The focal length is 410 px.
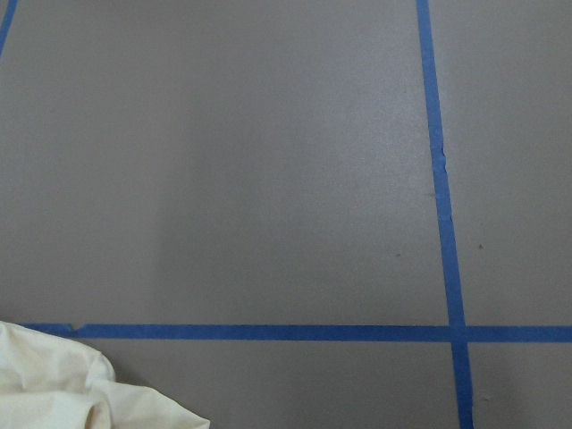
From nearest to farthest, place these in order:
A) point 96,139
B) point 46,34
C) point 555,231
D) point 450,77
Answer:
point 555,231
point 450,77
point 96,139
point 46,34

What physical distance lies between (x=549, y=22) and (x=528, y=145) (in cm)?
11.5

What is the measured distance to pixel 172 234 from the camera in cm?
31.2

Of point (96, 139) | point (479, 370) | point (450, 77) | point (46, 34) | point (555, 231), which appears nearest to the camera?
point (479, 370)

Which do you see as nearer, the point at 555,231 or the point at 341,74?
the point at 555,231

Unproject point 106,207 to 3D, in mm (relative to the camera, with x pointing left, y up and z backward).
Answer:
(142, 4, -327)

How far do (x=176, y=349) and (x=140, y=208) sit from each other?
11.1cm

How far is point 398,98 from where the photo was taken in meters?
0.326

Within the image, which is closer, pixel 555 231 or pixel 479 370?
pixel 479 370

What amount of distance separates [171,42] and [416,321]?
0.312 m

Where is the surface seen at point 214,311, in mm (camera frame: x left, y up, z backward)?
(51, -69, -289)

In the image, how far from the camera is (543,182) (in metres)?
0.289

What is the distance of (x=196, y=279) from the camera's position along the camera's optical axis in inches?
11.72

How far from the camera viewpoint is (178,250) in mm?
307

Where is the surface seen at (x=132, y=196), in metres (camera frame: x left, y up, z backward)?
(0.122, 0.013, -0.327)

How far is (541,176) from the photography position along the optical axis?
29.1 cm

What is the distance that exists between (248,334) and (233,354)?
0.052ft

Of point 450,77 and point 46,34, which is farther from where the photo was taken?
point 46,34

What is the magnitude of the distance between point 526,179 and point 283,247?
0.586 feet

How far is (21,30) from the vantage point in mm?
404

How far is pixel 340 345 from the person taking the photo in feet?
0.888

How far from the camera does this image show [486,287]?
0.271 m

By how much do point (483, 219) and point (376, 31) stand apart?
0.180 m
